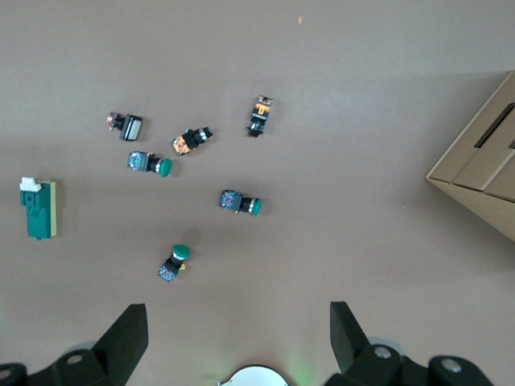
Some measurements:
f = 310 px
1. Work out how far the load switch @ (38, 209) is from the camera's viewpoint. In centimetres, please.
63.9 centimetres
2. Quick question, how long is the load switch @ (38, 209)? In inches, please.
5.0 inches
